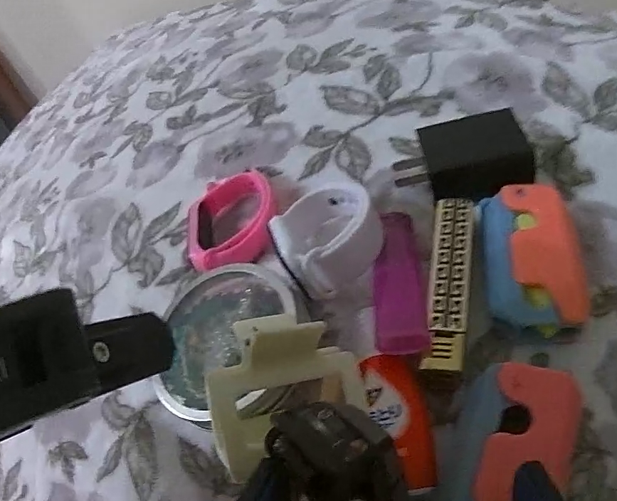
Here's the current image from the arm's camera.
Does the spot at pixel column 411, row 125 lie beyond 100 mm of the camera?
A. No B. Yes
B
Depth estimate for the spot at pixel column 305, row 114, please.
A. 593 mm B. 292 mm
B
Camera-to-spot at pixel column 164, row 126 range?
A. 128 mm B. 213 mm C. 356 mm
C
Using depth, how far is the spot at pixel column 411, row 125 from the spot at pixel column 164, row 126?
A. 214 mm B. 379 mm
A
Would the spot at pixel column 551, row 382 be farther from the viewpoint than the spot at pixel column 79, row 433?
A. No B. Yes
A
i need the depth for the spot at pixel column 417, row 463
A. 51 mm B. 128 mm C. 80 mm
B
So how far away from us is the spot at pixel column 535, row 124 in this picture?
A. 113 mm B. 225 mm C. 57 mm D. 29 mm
B
